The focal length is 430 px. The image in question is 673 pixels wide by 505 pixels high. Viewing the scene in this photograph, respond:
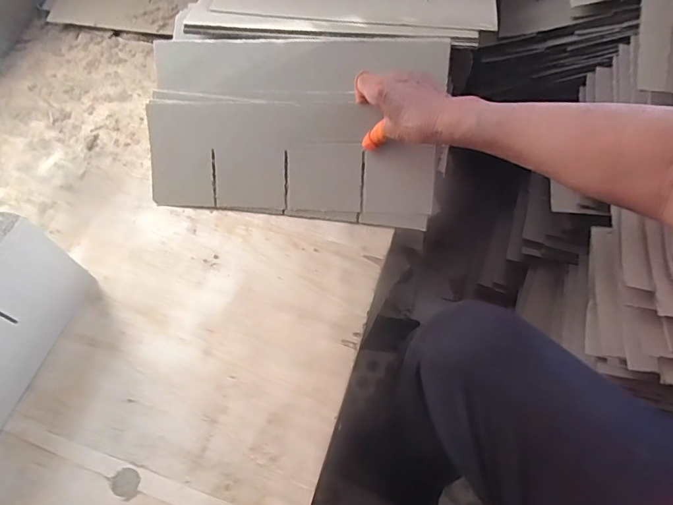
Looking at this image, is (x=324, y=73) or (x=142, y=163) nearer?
(x=324, y=73)

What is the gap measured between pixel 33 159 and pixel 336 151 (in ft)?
1.51

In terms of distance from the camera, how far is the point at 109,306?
1.716 feet

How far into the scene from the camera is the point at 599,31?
0.59 meters

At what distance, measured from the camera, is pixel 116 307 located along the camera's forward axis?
522 millimetres

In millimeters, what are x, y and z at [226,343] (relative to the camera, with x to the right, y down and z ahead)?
(-124, 103, 490)

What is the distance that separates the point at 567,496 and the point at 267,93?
51.3cm

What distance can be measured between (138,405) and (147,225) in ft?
0.77

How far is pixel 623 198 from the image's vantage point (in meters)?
0.33

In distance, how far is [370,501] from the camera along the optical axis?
699 mm

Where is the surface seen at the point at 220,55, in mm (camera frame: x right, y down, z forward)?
(-146, -249, 547)

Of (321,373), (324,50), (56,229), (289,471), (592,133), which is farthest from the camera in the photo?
(56,229)

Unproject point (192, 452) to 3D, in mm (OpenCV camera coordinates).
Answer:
(-144, 200, 434)

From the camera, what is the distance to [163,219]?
1.903 feet

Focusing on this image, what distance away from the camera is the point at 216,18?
0.55m

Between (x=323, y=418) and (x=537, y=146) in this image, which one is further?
(x=323, y=418)

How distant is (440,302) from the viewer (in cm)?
86.3

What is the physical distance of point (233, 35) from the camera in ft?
1.80

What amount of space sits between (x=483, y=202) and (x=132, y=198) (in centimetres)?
61.3

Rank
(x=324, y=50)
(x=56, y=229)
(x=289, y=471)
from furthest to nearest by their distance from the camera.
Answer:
1. (x=56, y=229)
2. (x=324, y=50)
3. (x=289, y=471)

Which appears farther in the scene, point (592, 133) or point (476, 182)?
point (476, 182)

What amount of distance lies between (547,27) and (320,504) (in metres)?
0.79

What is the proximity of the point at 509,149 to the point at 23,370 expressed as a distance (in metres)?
0.55
